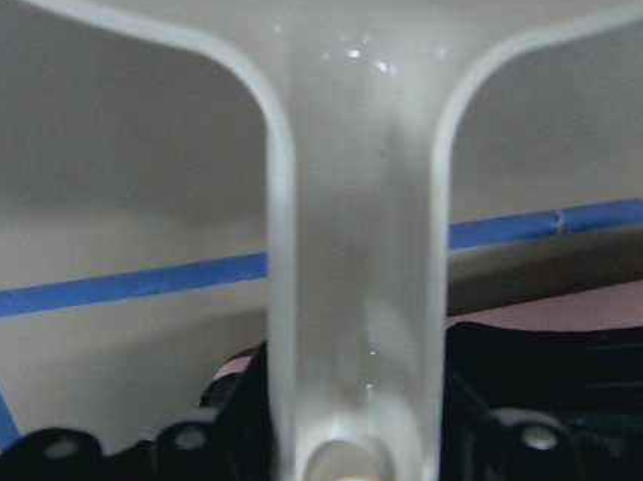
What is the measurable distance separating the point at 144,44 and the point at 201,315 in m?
0.09

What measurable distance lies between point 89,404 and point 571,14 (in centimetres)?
19.1

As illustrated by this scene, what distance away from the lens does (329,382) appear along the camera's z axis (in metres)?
0.14

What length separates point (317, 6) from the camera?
0.14m

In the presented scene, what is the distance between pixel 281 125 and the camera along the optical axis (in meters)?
0.12

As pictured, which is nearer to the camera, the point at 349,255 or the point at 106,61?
the point at 349,255

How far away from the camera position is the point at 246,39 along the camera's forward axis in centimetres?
12.7

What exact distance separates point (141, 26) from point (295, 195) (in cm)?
4.1

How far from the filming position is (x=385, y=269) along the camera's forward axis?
0.14m

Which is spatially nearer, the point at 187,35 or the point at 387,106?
the point at 187,35

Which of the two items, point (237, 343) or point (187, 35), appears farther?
point (237, 343)

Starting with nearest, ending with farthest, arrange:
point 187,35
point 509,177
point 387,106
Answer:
point 187,35
point 387,106
point 509,177

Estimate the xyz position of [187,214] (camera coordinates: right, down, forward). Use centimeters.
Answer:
(-4.0, -0.8, 20.7)

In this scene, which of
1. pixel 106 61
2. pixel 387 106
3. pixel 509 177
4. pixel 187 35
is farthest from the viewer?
pixel 509 177

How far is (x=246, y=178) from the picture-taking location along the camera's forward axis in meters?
0.20

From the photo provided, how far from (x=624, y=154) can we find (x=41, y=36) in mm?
172

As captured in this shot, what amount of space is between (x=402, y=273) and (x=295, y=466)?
0.04 m

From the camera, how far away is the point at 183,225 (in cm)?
20.8

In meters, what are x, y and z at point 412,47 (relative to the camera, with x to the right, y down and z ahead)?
(0.018, -0.039, 0.140)

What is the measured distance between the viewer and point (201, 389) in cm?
23.9

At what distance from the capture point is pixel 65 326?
0.22 metres

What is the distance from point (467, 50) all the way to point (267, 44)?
0.04 m

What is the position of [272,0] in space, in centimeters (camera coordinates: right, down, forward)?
(-1.0, -4.9, 14.0)
